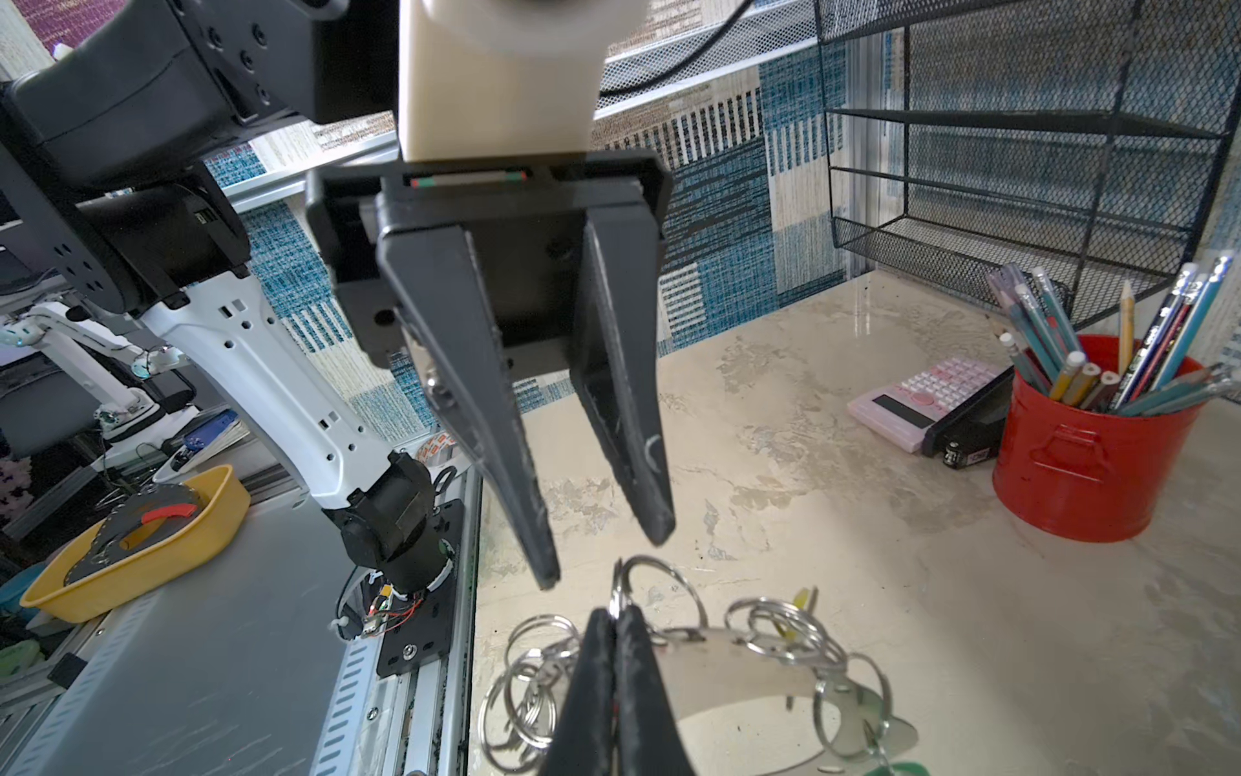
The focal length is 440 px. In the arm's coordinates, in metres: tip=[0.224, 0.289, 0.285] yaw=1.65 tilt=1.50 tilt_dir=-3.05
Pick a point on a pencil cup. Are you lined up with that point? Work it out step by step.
Pencil cup: pixel (1083, 467)
Spot straight below the gripper: below the picture
Error right in the picture ~ 0.285 m
Error up in the picture ~ 0.169 m
Picture right, in the arm's axes = (cos(yaw), sin(yaw)) = (cos(1.65), sin(1.65)) = (-0.079, 0.997)
Picture up, in the arm's axes = (-sin(yaw), cos(yaw)) = (-0.997, -0.079)
Move = error right * picture right + error up * picture up = 0.285 * (-0.079, 0.997) + 0.169 * (-0.997, -0.079) = (-0.191, 0.271) m
New position = tip + move = (0.224, 0.289) + (-0.191, 0.271) = (0.033, 0.560) m
Distance to move = sqrt((-0.191)**2 + 0.271**2) = 0.332 m
Lined up (within 0.02 m)? 0.332 >= 0.02, so no
